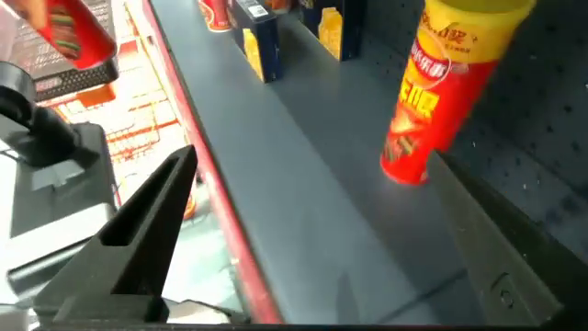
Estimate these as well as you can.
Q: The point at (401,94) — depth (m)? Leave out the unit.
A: 0.294
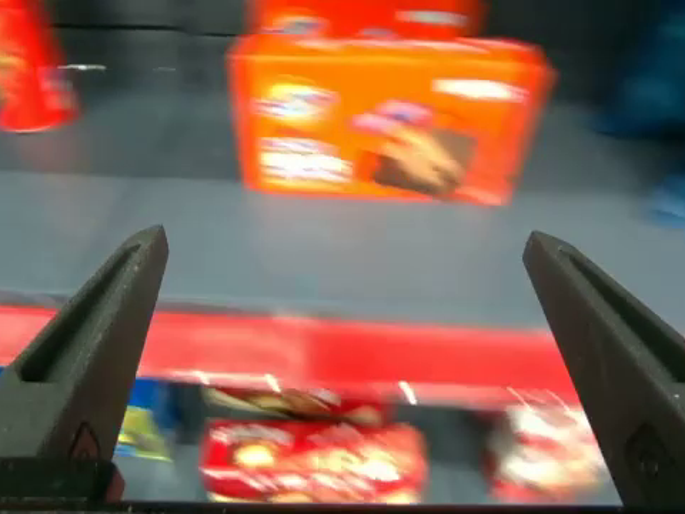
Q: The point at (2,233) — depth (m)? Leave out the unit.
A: 0.306
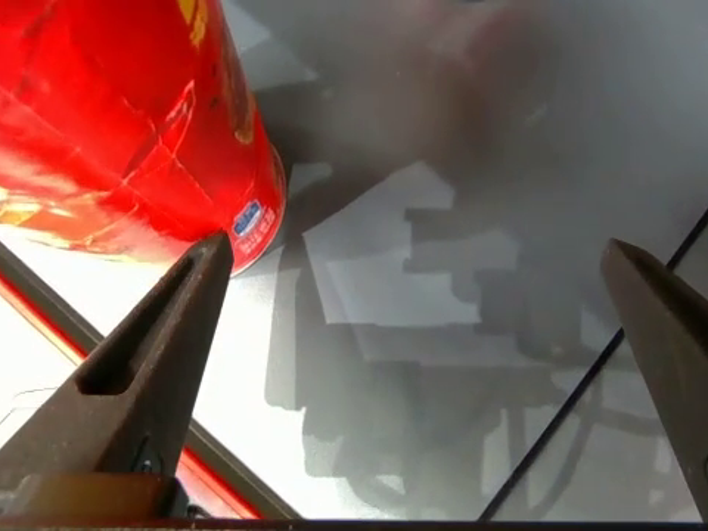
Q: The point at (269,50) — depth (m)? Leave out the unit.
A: 0.201
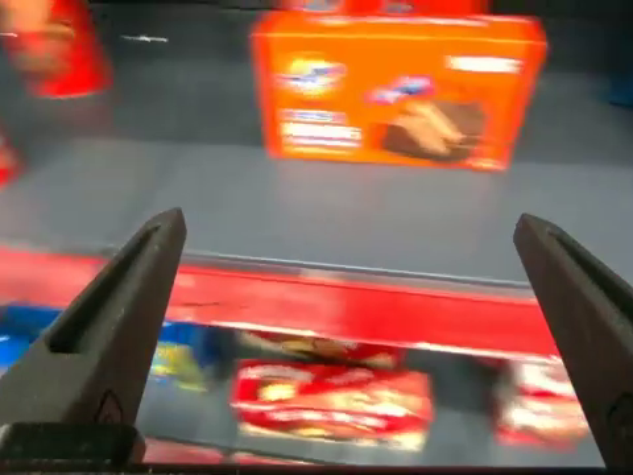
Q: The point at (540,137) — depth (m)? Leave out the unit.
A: 0.379
